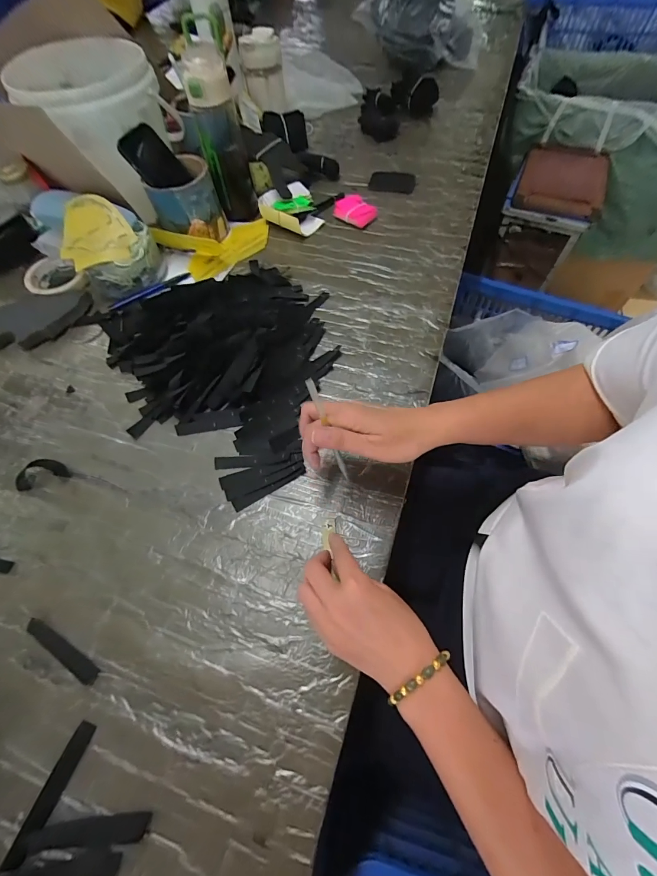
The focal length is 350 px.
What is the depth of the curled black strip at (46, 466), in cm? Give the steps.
Edge pixels: (15, 487), (71, 470)
Real span ≈ 7.0 cm
Span in pixels = sqrt((71 - 15)^2 + (487 - 470)^2) = 59 px
Distance from the camera = focal length * real span / span in pixels = 350 * 7.0 / 59 = 41.5 cm
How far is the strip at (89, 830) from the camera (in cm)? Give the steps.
Edge pixels: (27, 838), (148, 826)
Real span ≈ 9.5 cm
Span in pixels = sqrt((148 - 27)^2 + (838 - 826)^2) = 122 px
Distance from the camera = focal length * real span / span in pixels = 350 * 9.5 / 122 = 27.3 cm
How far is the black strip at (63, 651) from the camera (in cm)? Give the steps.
Edge pixels: (30, 619), (96, 680)
Real span ≈ 8.6 cm
Span in pixels = sqrt((96 - 30)^2 + (680 - 619)^2) = 90 px
Distance from the camera = focal length * real span / span in pixels = 350 * 8.6 / 90 = 33.4 cm
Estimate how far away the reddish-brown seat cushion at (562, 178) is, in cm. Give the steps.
Edge pixels: (517, 185), (607, 185)
Real span ≈ 26.3 cm
Span in pixels = 607 - 517 = 90 px
Distance from the camera = focal length * real span / span in pixels = 350 * 26.3 / 90 = 102.3 cm
